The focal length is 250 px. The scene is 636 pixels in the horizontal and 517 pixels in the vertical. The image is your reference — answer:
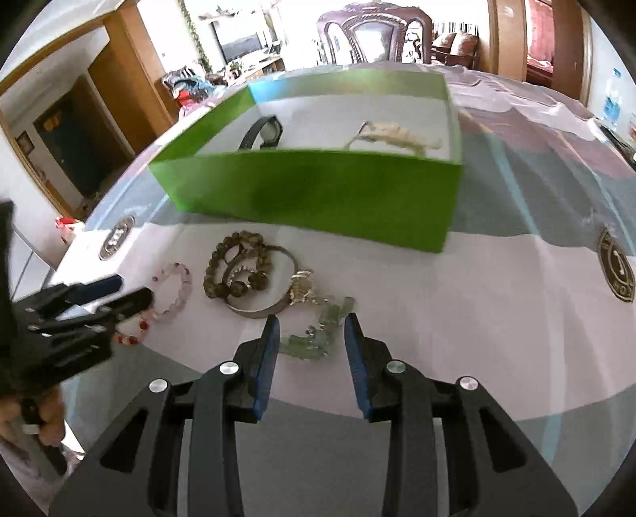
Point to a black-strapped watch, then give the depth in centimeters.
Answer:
[265, 133], 26.4 centimeters

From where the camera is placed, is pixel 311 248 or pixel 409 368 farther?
pixel 311 248

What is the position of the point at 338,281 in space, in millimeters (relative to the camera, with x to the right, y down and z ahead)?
(14, 15, 161)

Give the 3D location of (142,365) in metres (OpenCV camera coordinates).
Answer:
(-0.144, 0.088, 0.150)

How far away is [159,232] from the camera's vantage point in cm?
24.2

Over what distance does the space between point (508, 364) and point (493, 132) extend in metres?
0.285

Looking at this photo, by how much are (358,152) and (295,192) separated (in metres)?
0.057

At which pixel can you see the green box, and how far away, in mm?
(317, 195), 154 mm

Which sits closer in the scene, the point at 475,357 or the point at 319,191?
the point at 475,357

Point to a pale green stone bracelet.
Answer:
[317,335]

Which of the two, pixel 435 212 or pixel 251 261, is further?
pixel 251 261

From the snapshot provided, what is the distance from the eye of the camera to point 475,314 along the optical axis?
0.414ft

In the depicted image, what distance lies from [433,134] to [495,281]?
0.196 metres

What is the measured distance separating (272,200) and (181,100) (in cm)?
317.2

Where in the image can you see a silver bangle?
(269, 309)

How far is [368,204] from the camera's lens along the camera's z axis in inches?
5.65

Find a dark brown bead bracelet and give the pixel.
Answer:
(237, 267)

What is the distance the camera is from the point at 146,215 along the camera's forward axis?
0.903 ft

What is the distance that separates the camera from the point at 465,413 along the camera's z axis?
5.1 centimetres

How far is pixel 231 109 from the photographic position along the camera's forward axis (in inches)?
11.03

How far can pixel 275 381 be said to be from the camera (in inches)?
5.15

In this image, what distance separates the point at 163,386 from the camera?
61 millimetres
